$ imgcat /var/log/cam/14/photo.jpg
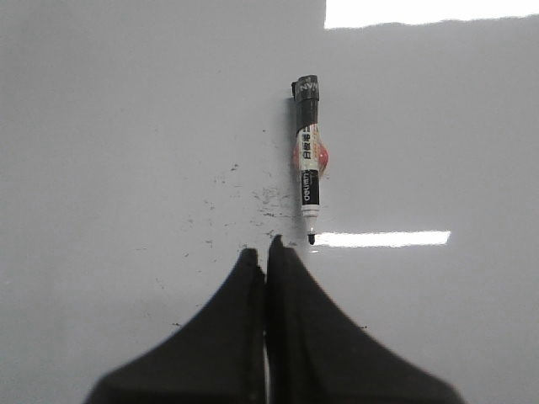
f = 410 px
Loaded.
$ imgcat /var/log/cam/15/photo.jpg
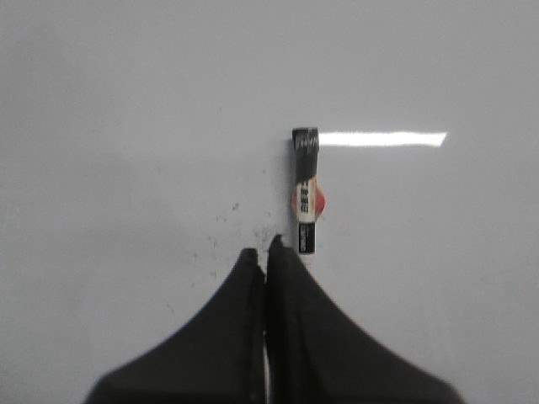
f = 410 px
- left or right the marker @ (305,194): right
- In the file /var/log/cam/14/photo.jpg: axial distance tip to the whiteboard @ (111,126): 26.3 centimetres
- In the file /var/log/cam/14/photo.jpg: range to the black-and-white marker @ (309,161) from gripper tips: 22.0 centimetres
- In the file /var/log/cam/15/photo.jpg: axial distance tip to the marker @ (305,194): 22.0 centimetres
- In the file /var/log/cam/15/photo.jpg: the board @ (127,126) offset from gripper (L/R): 12.0 centimetres left
